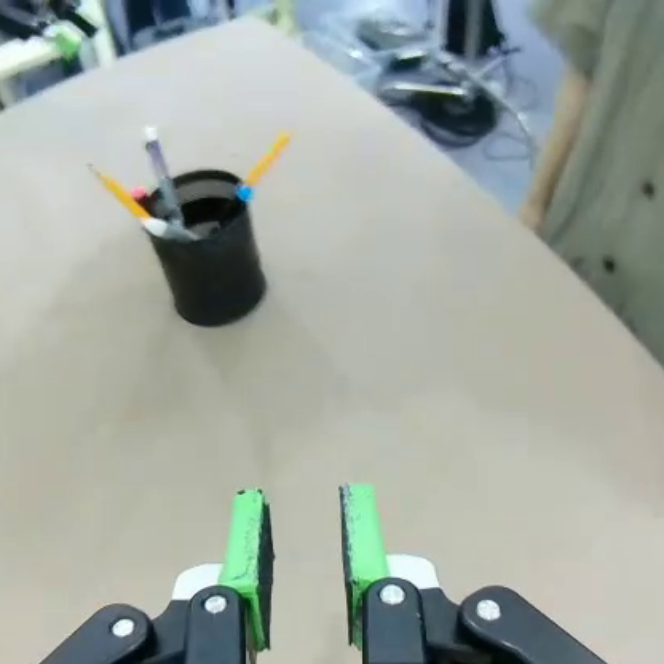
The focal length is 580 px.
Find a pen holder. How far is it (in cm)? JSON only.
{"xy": [214, 275], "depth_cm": 41.3}
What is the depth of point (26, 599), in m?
0.36
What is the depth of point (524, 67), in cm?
221.0
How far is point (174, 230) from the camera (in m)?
0.38
